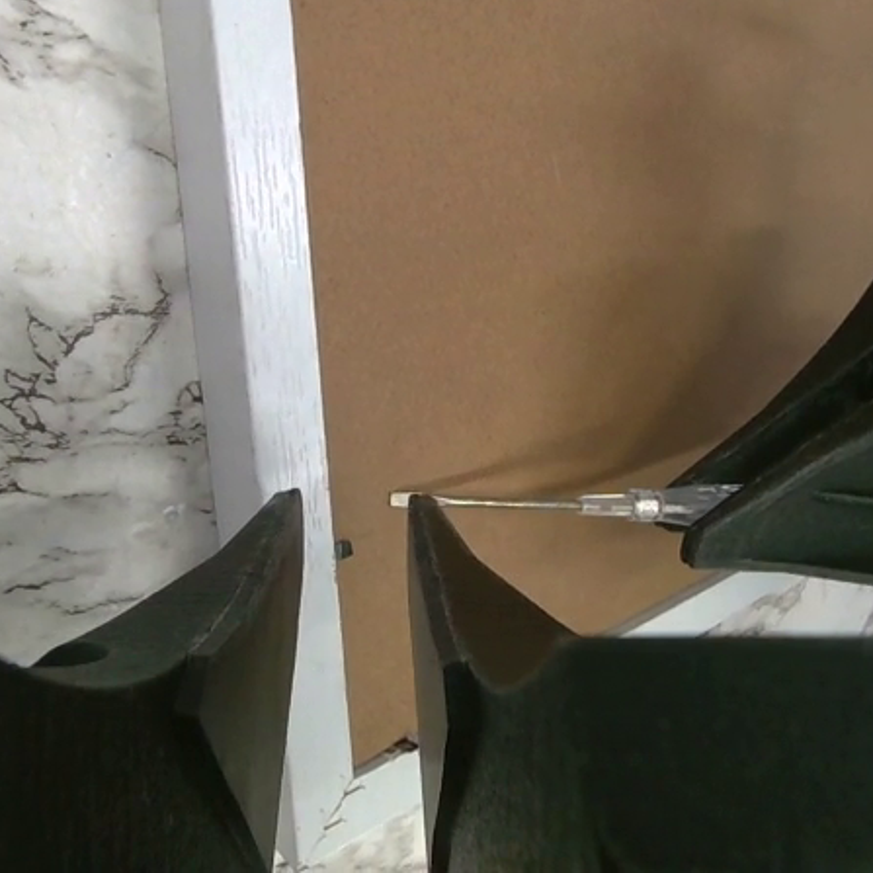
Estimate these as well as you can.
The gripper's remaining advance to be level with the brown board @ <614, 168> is 12.4 cm.
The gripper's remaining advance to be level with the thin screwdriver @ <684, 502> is 3.5 cm.
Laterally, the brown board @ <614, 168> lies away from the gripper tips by 7.5 cm to the right.
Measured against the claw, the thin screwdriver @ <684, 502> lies right.
